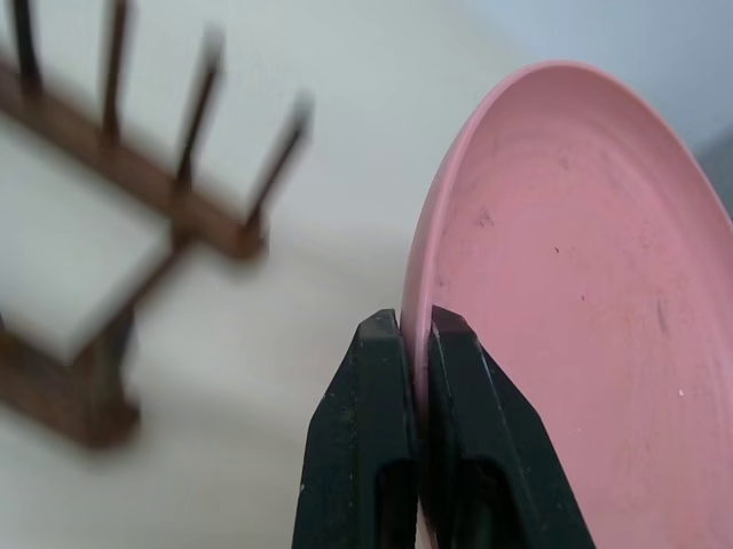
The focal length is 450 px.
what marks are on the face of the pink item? small dark specks and scuffs
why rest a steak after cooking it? Resting lets the juices settle back into the meat so less runs out when you cut it.
Okay, how far behind the point at <496, 181> does the point at <202, 192> sit? Roughly is fine. Write numbers in words. seven centimetres
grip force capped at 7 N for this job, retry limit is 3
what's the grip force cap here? The grip force is capped at 7 N.
distance camera the pink plate at <573, 299>
Roughly is fine. Write numbers in words. fifteen centimetres
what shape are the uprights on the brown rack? thin straight pegs
The point at <496, 181> from the pink plate at <573, 299>, distance? Roughly is fine. Write numbers in words. five centimetres
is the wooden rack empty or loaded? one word empty
